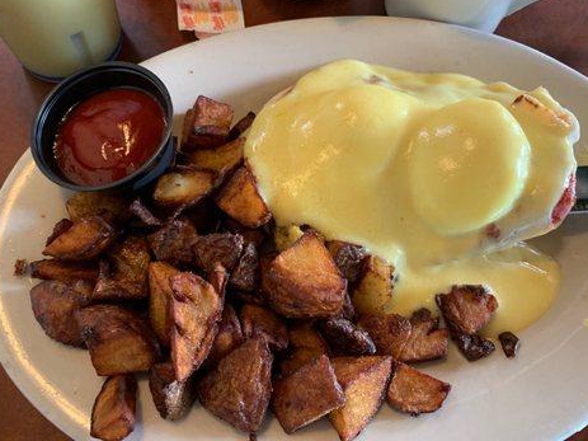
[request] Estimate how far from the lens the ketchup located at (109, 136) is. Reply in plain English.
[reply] The depth of the ketchup located at (109, 136) is 0.363 m.
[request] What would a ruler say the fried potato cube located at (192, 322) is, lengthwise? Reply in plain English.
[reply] The longest visible dimension of the fried potato cube located at (192, 322) is 0.042 m.
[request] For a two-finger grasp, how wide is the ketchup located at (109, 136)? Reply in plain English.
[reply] From the image, the width of the ketchup located at (109, 136) is estimated at 0.054 m.
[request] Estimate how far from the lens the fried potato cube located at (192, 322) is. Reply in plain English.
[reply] The range from the camera to the fried potato cube located at (192, 322) is 0.322 m.
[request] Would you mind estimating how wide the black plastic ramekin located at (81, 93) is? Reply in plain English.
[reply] A grasp on the black plastic ramekin located at (81, 93) requires a jaw opening of about 0.066 m.
